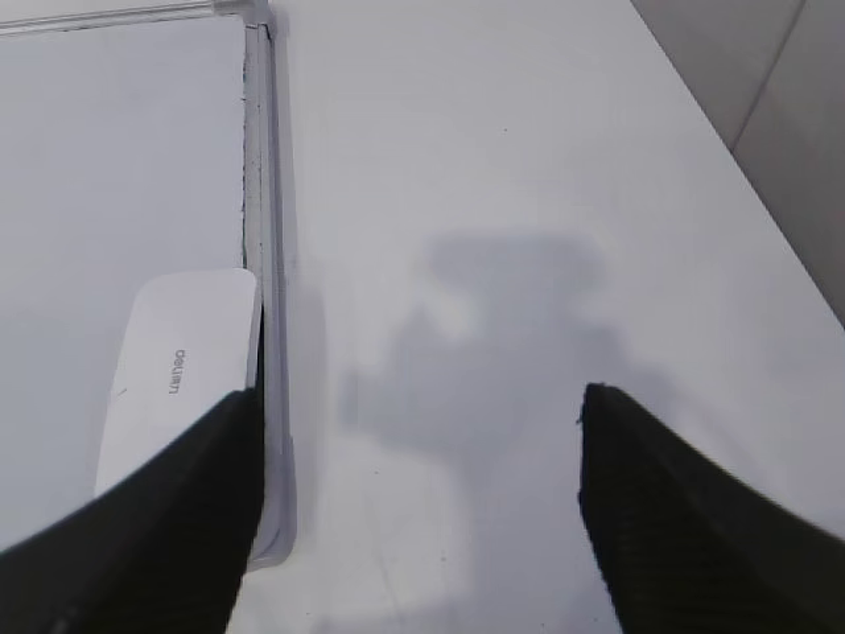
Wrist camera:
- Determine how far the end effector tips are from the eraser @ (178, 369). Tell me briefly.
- Straight-line range from the fingertips to the eraser @ (178, 369): 210 mm.
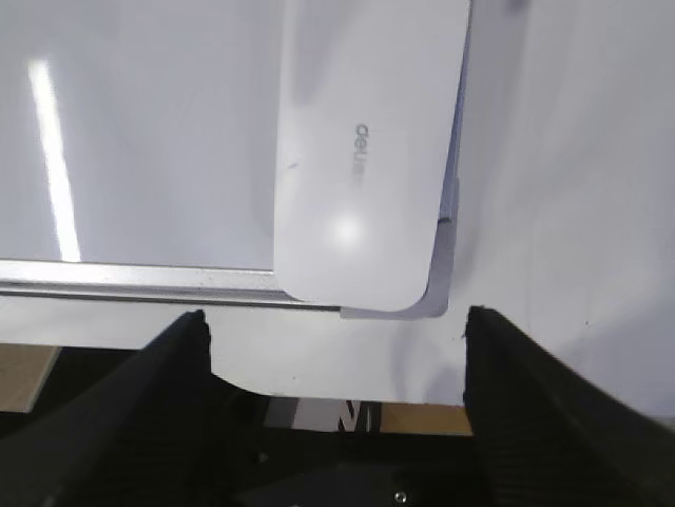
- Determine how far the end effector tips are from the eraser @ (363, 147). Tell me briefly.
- Straight-line range from the fingertips to the eraser @ (363, 147): 83 mm.
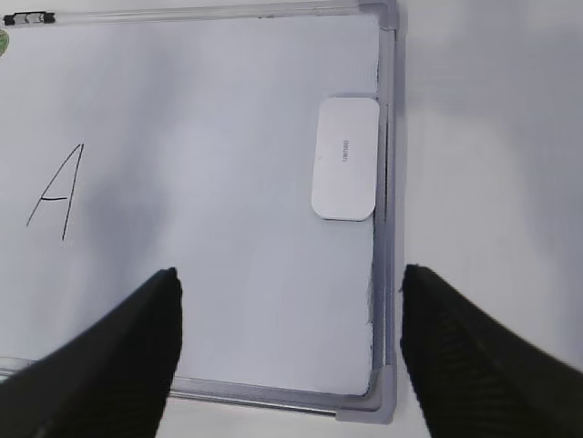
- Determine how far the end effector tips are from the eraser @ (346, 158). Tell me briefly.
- Straight-line range from the fingertips to the eraser @ (346, 158): 329 mm.
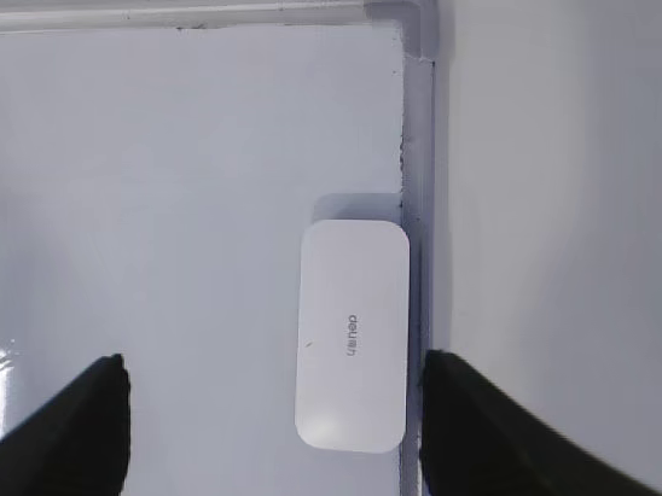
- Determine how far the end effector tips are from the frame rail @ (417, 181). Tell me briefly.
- Straight-line range from the fingertips to the frame rail @ (417, 181): 266 mm.
